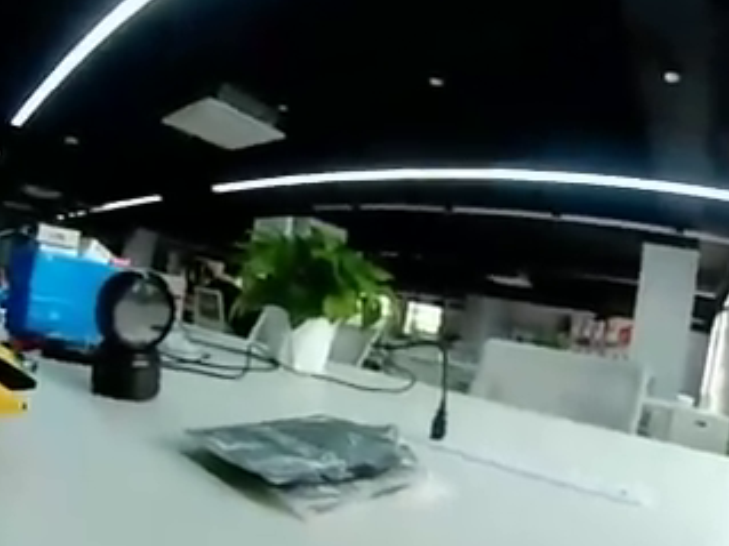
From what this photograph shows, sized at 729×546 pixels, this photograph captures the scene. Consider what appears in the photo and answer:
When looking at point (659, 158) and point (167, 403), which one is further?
point (659, 158)

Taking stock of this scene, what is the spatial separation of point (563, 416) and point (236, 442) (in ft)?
3.05

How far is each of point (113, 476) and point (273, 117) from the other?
14.072 ft

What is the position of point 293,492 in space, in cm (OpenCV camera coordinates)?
(-4.7, 13.6, 28.1)

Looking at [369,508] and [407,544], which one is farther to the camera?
[369,508]

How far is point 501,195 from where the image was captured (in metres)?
4.66

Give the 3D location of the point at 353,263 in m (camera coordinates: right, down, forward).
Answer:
(-0.024, -0.020, 1.026)

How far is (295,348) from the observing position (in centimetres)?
104.0

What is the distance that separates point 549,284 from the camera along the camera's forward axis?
16.286 ft

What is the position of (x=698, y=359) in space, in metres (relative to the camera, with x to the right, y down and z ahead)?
(4.004, 0.896, 4.779)

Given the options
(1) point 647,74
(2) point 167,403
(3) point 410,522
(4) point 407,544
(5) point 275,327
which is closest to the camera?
(4) point 407,544

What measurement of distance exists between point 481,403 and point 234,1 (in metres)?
2.98

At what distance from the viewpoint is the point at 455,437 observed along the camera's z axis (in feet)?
1.93

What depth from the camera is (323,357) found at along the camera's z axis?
3.533 feet

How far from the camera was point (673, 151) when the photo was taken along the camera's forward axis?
3044 millimetres

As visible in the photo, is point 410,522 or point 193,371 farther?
point 193,371

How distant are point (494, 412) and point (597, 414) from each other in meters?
0.32

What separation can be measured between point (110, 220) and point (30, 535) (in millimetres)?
6625

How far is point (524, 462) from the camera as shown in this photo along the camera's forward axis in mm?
494

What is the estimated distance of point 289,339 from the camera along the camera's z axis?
1.04 m

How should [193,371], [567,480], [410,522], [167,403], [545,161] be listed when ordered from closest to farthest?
[410,522], [567,480], [167,403], [193,371], [545,161]

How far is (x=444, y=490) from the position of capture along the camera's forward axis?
360 mm

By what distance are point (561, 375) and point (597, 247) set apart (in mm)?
4301
